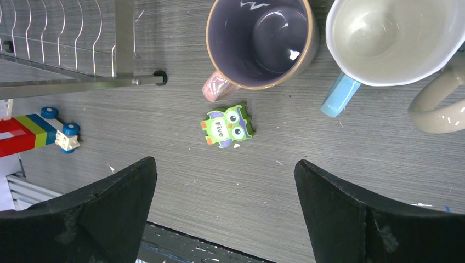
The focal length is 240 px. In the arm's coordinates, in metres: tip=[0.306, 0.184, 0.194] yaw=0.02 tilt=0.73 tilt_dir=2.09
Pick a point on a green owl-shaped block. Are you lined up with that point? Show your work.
Green owl-shaped block: pixel (228, 128)
Going straight down, the gripper lands at: (281, 116)
Gap right in the image ≈ -0.067 m
Gap up in the image ≈ -0.019 m
Image right, in the arm's axes = (cos(yaw), sin(yaw)) = (cos(0.02), sin(0.02)) = (1.000, 0.020)
Image up, in the arm's axes = (-sin(yaw), cos(yaw)) = (-0.020, 1.000)
Move = gap right · image right + gap up · image up = -0.067 · (1.000, 0.020) + (-0.019) · (-0.020, 1.000) = (-0.067, -0.020) m
New position = tip + move = (0.306, 0.184) + (-0.067, -0.020) = (0.239, 0.164) m
Length of the move = √((-0.067)² + (-0.020)²) = 0.070 m
Lined up (within 0.02 m)? 0.070 ≥ 0.02, so no
